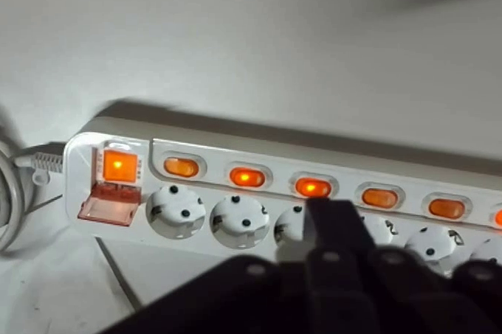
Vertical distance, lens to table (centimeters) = 35.6
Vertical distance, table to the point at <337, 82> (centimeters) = 0.0
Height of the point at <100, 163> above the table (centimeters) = 3.5
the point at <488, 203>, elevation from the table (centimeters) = 3.5
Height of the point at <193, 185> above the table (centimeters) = 4.0
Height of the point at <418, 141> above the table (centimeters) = 0.0
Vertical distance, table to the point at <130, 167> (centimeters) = 3.5
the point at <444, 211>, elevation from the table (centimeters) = 3.3
